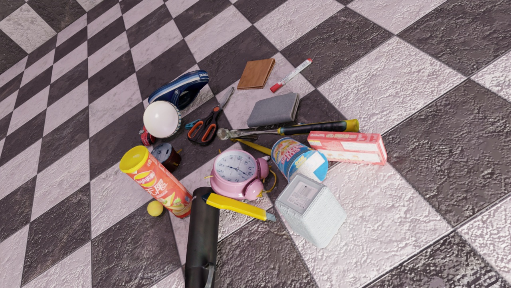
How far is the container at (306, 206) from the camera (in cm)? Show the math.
Edge pixels: (284, 189), (338, 229)
Physical size across the view ≈ 13.0 cm
Size in the image = √((338 − 284)² + (229 − 189)²) = 67 px
Focal length ≈ 370 px
Depth = focal length × physical size ÷ size in the image = 370 × 13.0 ÷ 67 = 71.8 cm
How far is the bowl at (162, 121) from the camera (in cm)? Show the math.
Edge pixels: (142, 119), (181, 119)
Physical size across the view ≈ 12.1 cm
Size in the image = 181 − 142 = 39 px
Depth = focal length × physical size ÷ size in the image = 370 × 12.1 ÷ 39 = 114.8 cm
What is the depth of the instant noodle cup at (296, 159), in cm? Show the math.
Edge pixels: (272, 159), (327, 160)
Physical size across the view ≈ 12.2 cm
Size in the image = √((327 − 272)² + (160 − 159)²) = 55 px
Depth = focal length × physical size ÷ size in the image = 370 × 12.2 ÷ 55 = 82.1 cm
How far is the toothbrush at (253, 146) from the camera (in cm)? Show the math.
Edge pixels: (231, 139), (270, 154)
Physical size across the view ≈ 10.9 cm
Size in the image = √((270 − 231)² + (154 − 139)²) = 42 px
Depth = focal length × physical size ÷ size in the image = 370 × 10.9 ÷ 42 = 96.0 cm
